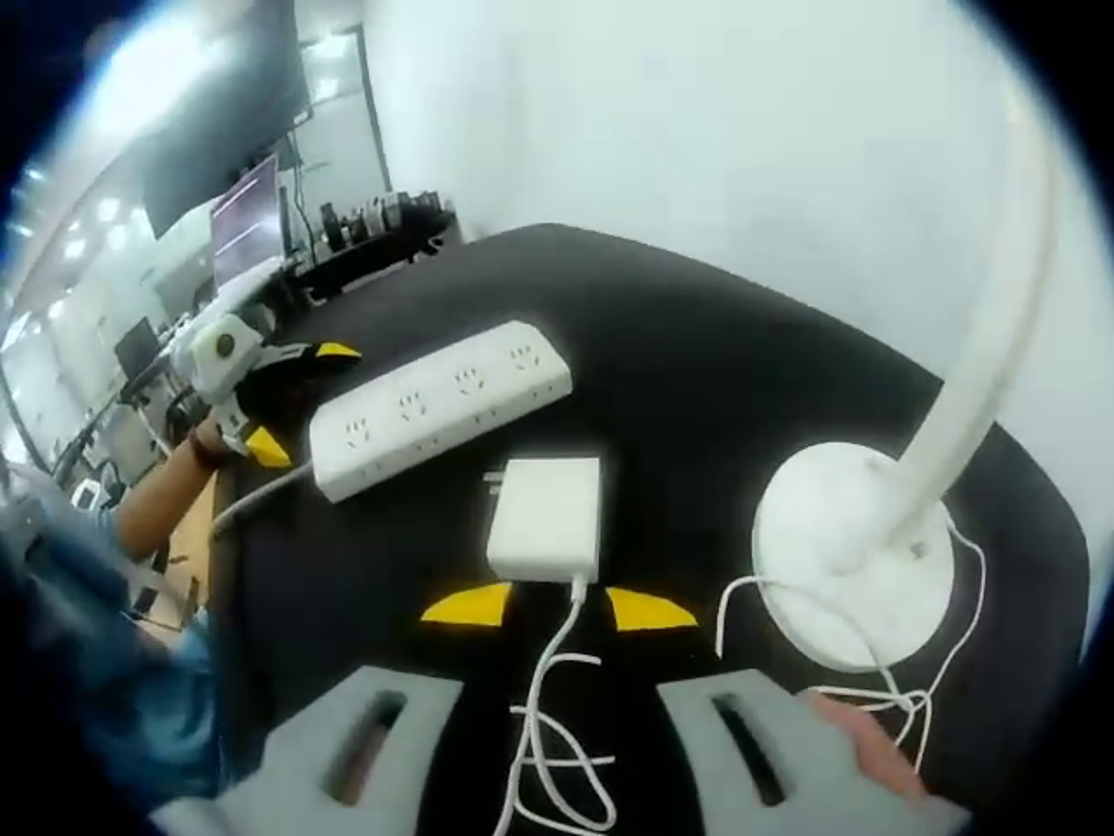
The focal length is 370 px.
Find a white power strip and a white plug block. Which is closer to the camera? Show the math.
White power strip: at (496, 375), depth ≈ 26.0 cm
White plug block: at (543, 539), depth ≈ 16.4 cm
Compare the depths: 16.4 < 26.0
Closer to the camera: white plug block
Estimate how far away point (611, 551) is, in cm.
18.3
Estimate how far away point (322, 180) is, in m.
1.673
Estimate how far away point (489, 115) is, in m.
0.710
